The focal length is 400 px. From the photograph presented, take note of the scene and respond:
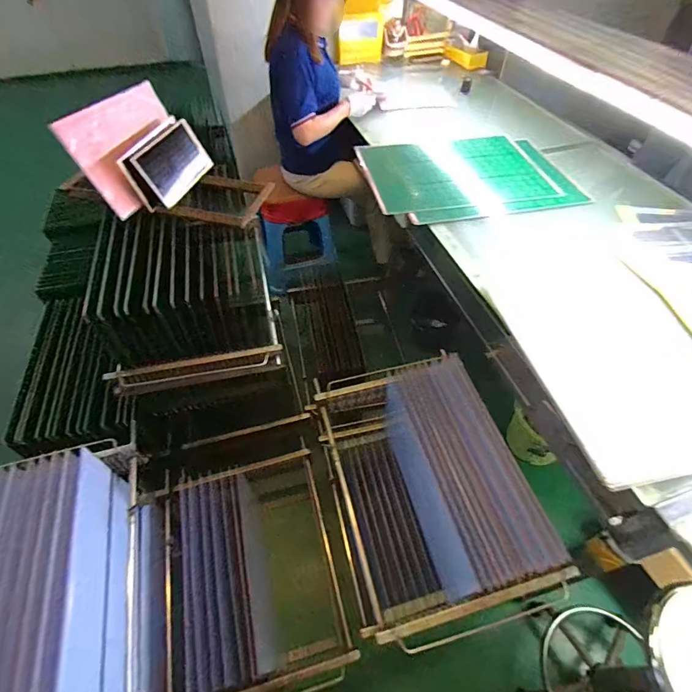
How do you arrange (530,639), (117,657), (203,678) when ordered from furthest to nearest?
(530,639)
(203,678)
(117,657)

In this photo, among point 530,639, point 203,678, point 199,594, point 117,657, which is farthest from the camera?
point 530,639

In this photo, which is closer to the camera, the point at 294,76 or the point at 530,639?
the point at 530,639

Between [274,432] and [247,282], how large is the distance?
1.728 ft

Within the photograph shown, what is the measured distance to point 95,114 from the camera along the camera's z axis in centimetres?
87.5

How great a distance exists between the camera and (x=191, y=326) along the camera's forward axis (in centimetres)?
94.0

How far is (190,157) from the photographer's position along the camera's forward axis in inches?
42.40

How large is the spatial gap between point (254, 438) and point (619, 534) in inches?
38.33

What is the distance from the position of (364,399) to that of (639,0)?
5.984ft

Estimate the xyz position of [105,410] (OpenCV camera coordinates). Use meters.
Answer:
(-0.643, 0.172, 1.067)

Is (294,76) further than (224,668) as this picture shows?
Yes

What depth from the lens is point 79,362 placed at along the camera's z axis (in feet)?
3.657

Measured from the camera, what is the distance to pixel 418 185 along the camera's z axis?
1.393 meters

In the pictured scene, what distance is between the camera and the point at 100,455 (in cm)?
89.3

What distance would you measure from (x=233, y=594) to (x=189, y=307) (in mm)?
694

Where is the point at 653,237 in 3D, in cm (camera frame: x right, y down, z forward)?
(89.9, -31.6, 116.8)

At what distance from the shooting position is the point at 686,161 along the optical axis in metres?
1.521

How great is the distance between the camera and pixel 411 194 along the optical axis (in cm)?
141.6

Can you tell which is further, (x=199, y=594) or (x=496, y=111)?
(x=496, y=111)

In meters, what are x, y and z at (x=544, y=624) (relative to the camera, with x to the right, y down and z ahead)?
(0.560, 0.788, 1.130)

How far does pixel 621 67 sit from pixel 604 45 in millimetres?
113

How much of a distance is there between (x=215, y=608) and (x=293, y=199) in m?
1.556

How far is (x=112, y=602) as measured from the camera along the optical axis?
81.2 cm
